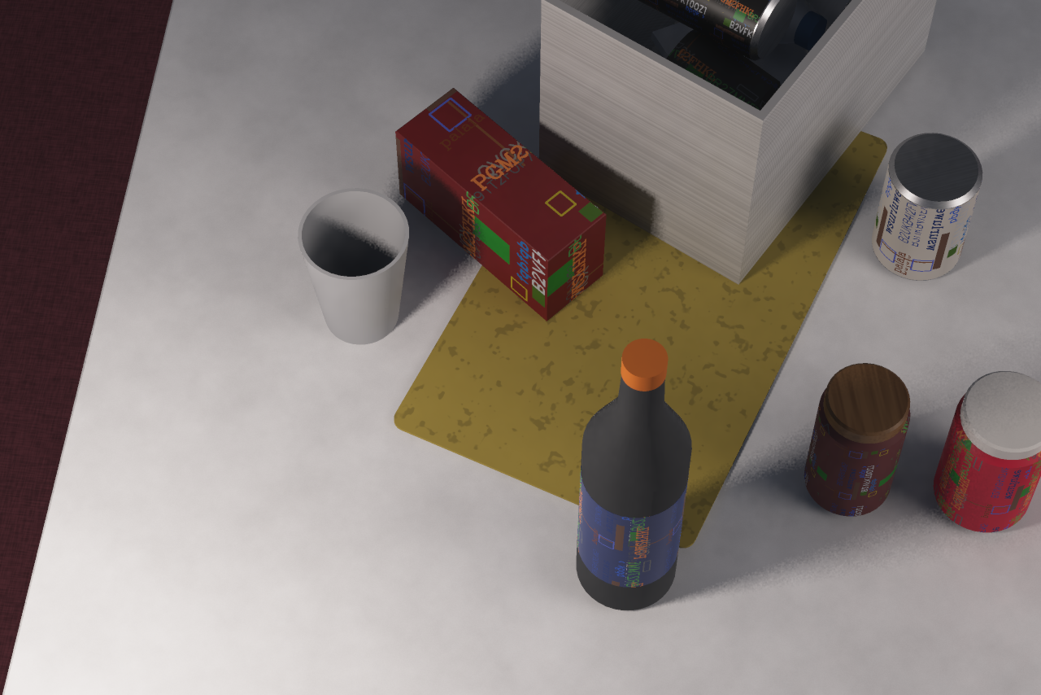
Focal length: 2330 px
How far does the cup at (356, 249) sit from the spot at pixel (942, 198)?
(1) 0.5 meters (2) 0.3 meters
(1)
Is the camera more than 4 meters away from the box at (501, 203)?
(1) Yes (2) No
(2)
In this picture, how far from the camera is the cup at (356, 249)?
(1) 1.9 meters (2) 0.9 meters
(1)
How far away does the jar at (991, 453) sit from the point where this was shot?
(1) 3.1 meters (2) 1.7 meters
(2)
